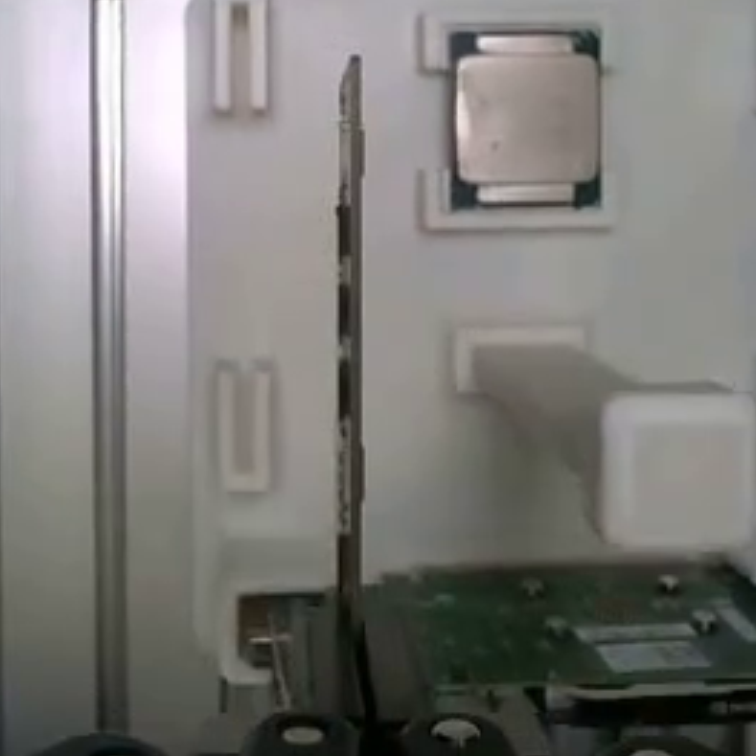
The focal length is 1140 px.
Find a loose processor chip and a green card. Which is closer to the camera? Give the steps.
Loose processor chip: pixel (524, 125), depth ≈ 32.4 cm
Green card: pixel (619, 648), depth ≈ 28.2 cm
Depths: 28.2 < 32.4
Closer: green card
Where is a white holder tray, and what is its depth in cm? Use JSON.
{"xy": [685, 277], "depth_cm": 33.8}
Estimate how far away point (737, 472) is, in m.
0.20
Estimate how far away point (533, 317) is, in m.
0.34
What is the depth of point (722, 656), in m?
0.28
